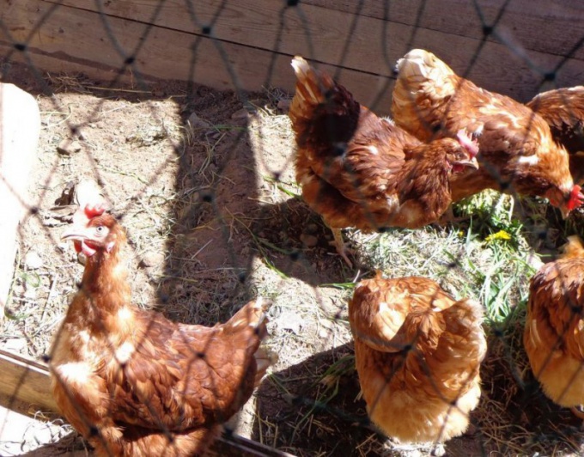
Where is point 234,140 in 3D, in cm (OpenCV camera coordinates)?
(-27, -42, 298)

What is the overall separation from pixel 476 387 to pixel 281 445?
0.68 meters

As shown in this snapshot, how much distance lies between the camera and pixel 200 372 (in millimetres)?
1934

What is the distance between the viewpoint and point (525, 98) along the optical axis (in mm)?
3096

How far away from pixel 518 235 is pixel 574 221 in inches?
12.6

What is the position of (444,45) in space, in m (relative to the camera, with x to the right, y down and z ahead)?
(0.71, -0.86, 2.92)

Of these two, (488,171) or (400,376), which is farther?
(488,171)

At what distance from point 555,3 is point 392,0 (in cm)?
70

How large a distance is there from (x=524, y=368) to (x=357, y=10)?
5.65 ft

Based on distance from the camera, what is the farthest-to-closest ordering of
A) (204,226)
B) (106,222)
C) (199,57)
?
(199,57) → (204,226) → (106,222)

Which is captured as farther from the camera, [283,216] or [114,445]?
[283,216]

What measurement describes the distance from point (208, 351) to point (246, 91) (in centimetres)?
170

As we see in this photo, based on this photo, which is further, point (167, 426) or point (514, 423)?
point (514, 423)

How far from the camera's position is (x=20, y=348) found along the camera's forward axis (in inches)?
89.1

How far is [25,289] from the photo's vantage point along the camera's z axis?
2.44 metres

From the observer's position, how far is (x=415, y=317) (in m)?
1.86

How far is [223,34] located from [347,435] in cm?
198

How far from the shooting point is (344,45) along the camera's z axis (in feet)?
9.82

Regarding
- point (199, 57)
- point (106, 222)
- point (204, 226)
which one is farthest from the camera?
point (199, 57)

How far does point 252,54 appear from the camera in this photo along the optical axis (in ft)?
10.2

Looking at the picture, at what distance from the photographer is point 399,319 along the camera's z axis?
1969 mm

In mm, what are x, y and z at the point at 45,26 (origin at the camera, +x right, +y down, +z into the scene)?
(-1253, -1026, 3174)

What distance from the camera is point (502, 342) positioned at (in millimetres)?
2178
